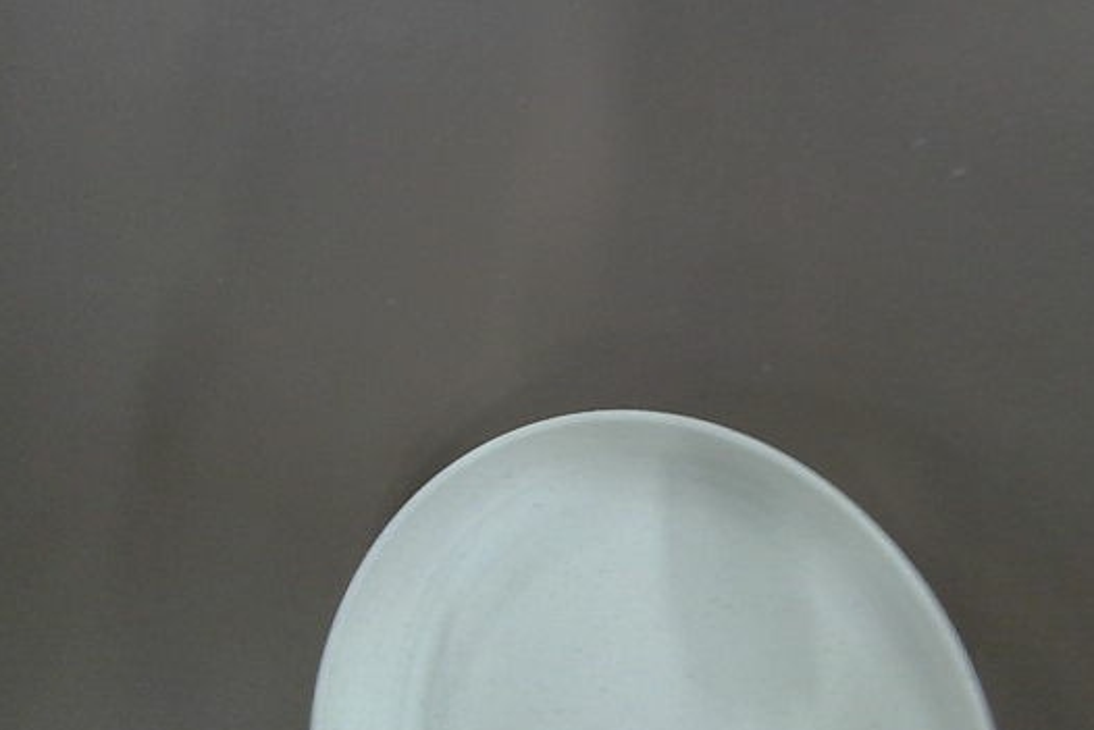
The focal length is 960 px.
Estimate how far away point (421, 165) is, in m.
0.344
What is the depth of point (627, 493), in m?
0.290
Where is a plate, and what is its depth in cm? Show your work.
Location: (622, 604)
Edges: (335, 619), (945, 619)
Apparent span = 945 - 335 = 610 px
True span ≈ 17.8 cm
Depth = focal length * true span / apparent span = 960 * 17.8 / 610 = 28.0 cm
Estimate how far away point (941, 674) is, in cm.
24.1
